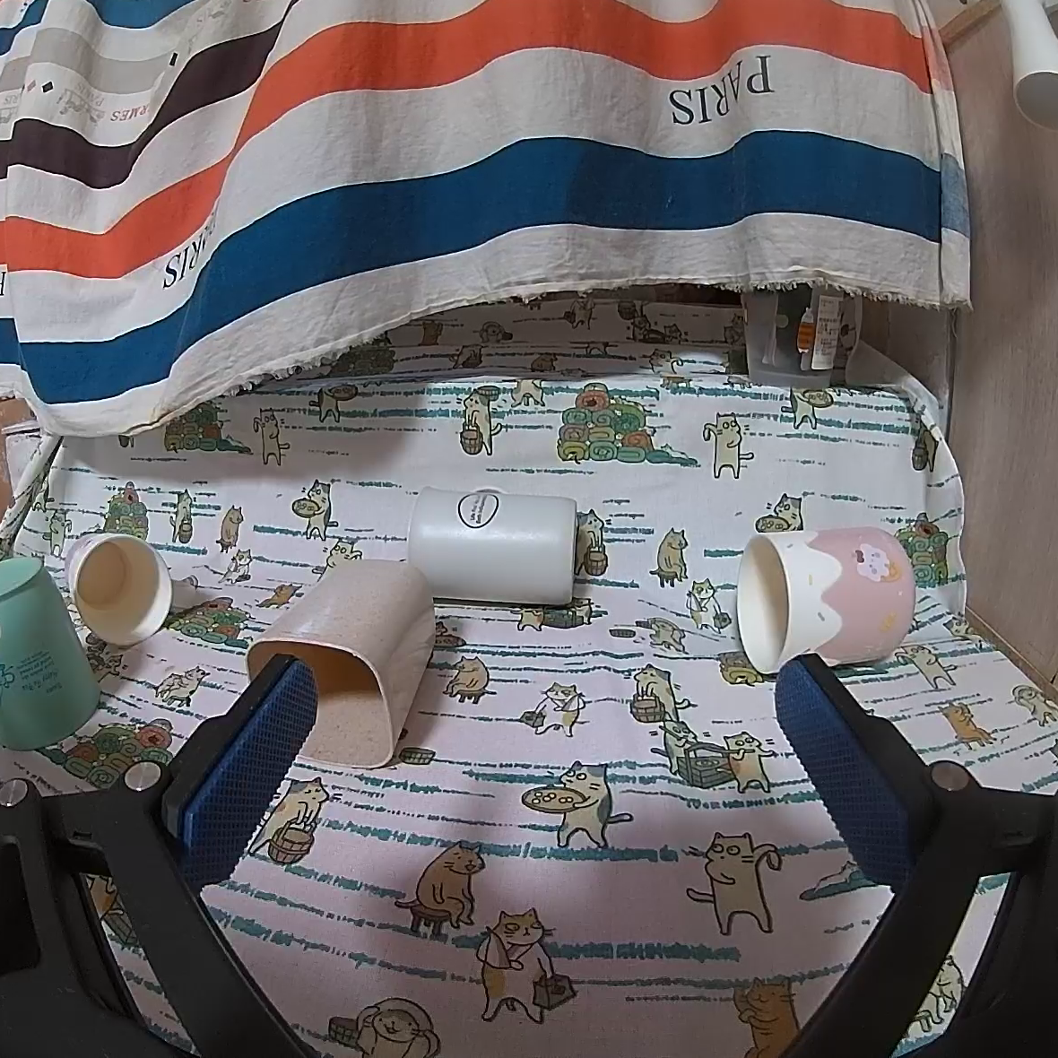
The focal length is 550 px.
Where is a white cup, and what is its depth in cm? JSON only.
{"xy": [481, 545], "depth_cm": 35.6}
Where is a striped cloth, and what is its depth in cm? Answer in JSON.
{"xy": [247, 137], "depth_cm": 30.3}
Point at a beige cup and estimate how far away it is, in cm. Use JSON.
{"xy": [361, 627], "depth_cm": 23.4}
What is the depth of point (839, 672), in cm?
29.0
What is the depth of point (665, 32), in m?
0.34
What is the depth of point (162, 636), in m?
0.32
